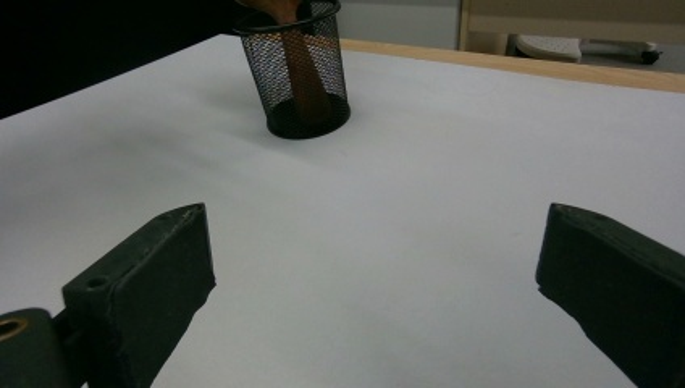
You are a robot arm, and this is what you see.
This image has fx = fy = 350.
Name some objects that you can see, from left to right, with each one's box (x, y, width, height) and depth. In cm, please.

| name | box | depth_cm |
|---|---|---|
| black mesh pen holder | [236, 0, 115, 139] | 28.1 |
| brown wooden utensil | [239, 0, 92, 124] | 30.2 |

